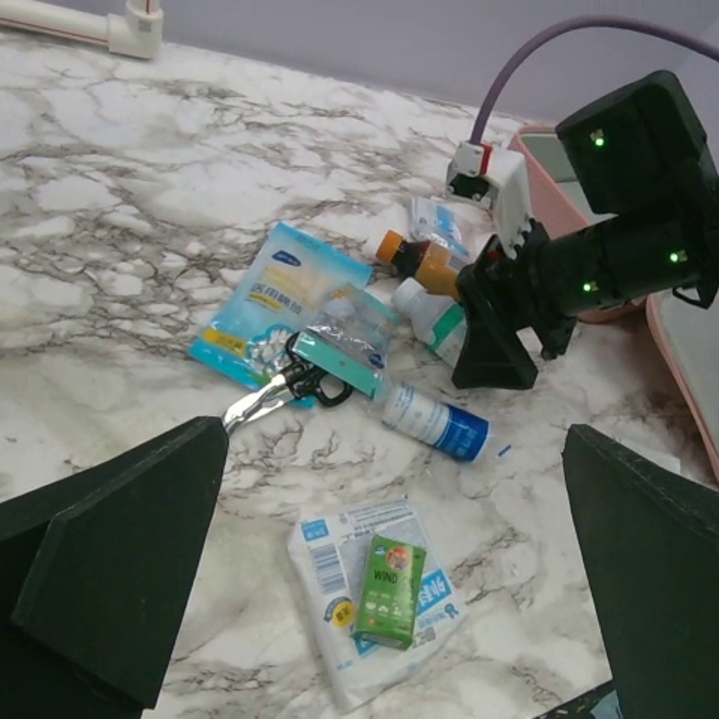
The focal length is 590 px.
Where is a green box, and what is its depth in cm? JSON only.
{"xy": [394, 565], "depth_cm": 35.3}
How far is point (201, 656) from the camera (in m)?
0.313
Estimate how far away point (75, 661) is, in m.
0.084
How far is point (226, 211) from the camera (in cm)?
51.6
